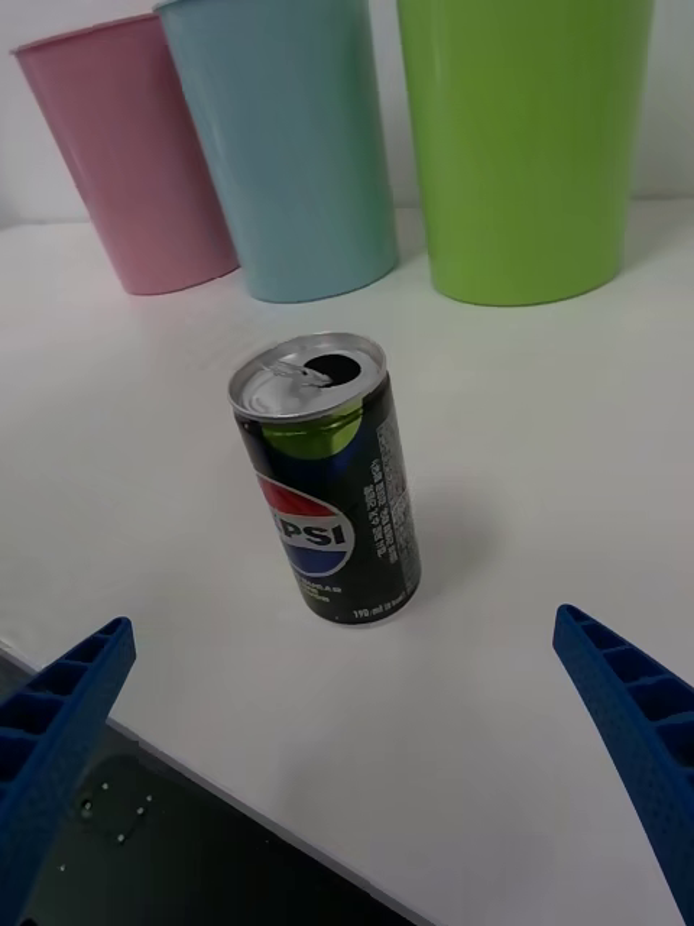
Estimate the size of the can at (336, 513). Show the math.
True size ≈ 10.9 cm
Edges: (299, 337), (360, 622)
Size in pixels = sqrt((360 - 299)^2 + (622 - 337)^2) = 291 px
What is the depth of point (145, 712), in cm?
21.1
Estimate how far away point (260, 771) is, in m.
0.19
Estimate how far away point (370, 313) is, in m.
0.45
